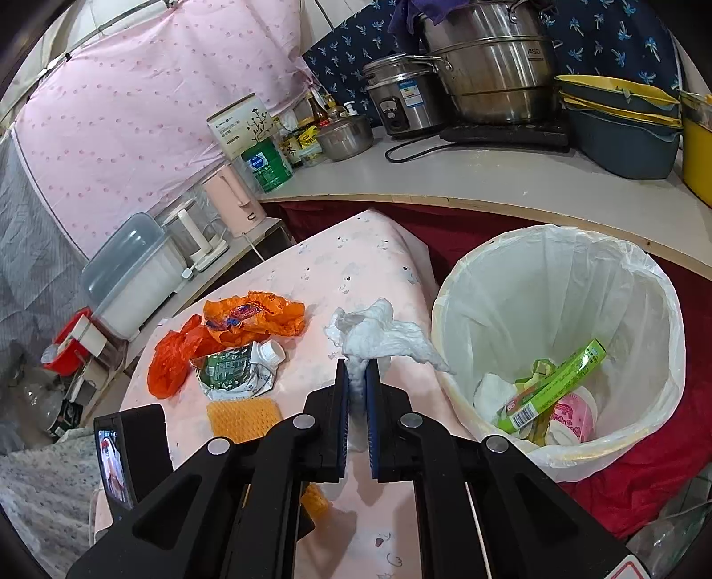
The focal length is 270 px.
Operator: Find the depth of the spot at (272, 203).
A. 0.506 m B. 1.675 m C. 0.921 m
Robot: C
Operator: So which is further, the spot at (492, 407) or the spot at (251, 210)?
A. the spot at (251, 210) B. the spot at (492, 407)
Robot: A
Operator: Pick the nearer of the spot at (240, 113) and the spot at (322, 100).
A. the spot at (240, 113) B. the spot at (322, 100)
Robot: A
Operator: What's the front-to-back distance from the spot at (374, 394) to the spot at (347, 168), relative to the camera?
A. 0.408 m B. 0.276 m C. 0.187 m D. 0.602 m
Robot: D
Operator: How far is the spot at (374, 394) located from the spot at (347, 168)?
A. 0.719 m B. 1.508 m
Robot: A
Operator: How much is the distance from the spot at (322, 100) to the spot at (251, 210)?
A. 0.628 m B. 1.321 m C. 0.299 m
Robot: A
